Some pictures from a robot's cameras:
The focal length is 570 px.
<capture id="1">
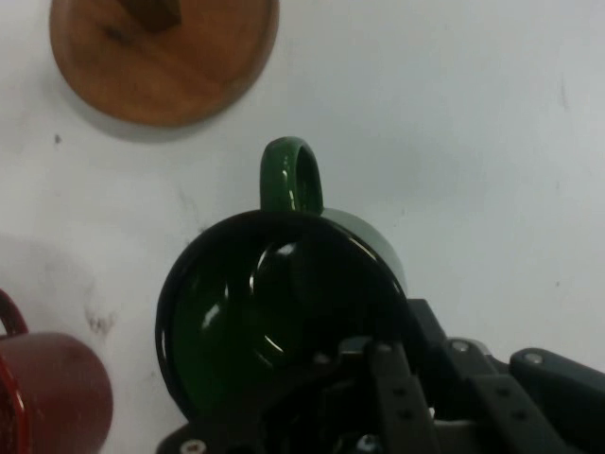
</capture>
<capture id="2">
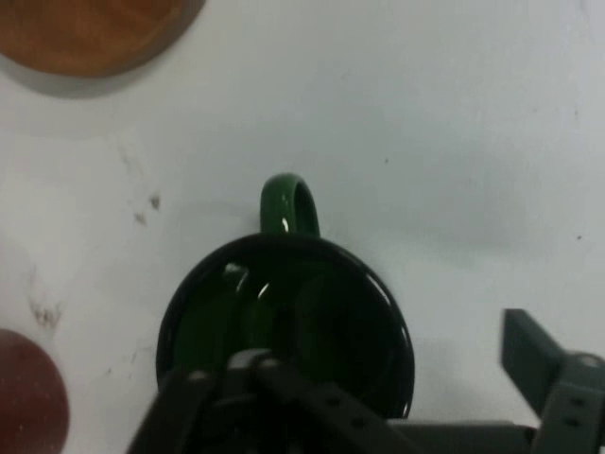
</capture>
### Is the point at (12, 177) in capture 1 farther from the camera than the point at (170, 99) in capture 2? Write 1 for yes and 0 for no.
1

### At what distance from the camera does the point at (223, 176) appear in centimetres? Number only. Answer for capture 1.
36.1

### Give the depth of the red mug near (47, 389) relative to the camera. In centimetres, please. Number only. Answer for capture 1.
29.9

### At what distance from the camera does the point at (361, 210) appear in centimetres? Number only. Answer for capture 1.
34.1

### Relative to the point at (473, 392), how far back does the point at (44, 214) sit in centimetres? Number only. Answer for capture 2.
5.4

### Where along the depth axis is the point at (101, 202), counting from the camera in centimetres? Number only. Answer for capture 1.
37.5

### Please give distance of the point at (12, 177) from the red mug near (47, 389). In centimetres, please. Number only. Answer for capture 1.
16.2

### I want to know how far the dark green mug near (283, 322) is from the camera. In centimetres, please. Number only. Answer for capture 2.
23.0

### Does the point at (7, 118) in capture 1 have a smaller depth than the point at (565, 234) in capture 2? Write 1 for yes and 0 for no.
0

